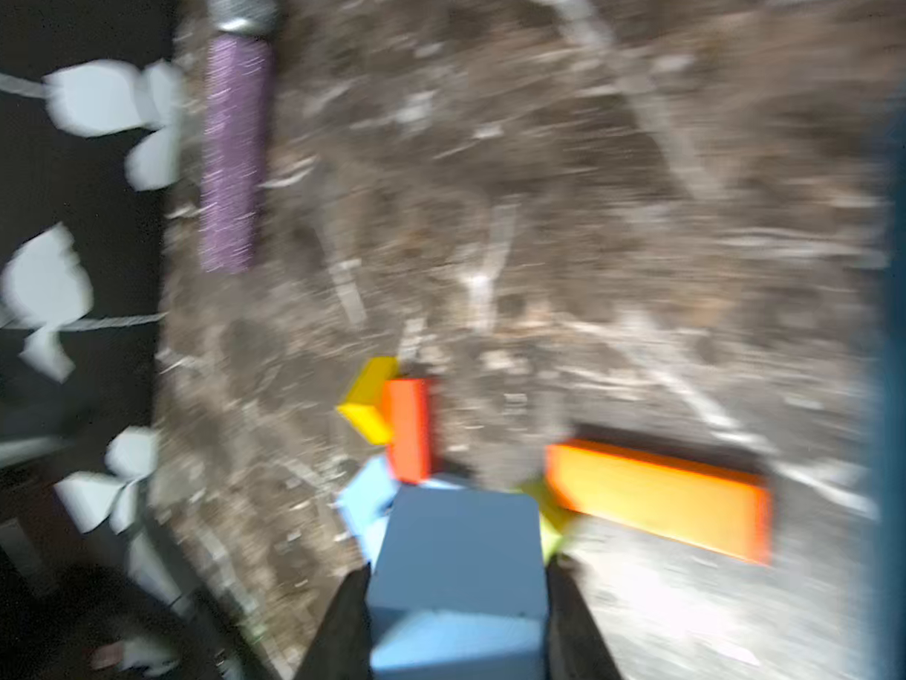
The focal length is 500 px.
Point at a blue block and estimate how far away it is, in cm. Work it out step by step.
Location: (458, 604)
Edge pixels: (369, 612), (547, 616)
Span in the image = √((547 - 369)² + (616 - 612)²) = 178 px
True span ≈ 2.9 cm
Depth = focal length · true span / span in the image = 500 · 2.9 / 178 = 8.1 cm
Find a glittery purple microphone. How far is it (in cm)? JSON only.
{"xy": [245, 15], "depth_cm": 39.9}
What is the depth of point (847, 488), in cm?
18.4
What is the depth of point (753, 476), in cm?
20.3
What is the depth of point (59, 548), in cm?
16.5
